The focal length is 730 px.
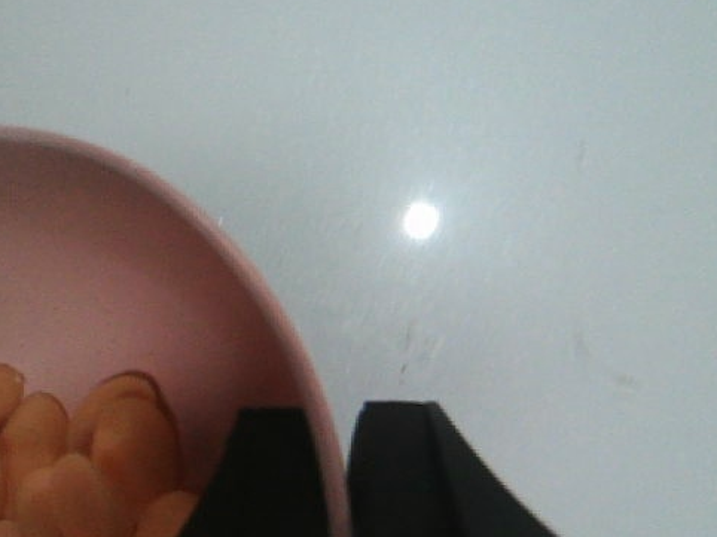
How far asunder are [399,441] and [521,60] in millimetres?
314

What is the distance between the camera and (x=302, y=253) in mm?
335

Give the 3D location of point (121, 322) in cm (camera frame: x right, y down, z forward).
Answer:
(-4.8, 1.1, 14.6)

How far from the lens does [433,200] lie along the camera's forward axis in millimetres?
345

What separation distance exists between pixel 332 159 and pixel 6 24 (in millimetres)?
200

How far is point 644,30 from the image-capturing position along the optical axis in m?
0.383

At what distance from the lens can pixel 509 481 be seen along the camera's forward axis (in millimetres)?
293

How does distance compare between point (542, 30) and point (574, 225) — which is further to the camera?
point (542, 30)

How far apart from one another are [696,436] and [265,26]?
0.927 feet

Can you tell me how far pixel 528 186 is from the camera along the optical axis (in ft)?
1.139

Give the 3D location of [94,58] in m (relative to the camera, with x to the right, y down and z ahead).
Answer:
(-0.140, -0.111, 0.382)

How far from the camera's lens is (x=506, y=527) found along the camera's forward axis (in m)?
0.080

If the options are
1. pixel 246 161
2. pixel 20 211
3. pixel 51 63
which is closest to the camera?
pixel 20 211

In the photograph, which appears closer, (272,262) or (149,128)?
(272,262)

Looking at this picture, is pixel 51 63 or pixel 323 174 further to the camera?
pixel 51 63

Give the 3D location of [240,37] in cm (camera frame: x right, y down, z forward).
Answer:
(-6.3, -12.2, 38.6)

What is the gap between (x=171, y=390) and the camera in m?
0.147

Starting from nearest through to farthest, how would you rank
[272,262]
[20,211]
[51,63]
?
1. [20,211]
2. [272,262]
3. [51,63]

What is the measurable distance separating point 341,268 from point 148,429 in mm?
193

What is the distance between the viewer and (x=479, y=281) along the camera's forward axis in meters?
0.328

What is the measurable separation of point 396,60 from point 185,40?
113 mm

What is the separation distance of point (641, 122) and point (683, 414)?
0.141m

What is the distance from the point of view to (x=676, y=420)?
30.2cm
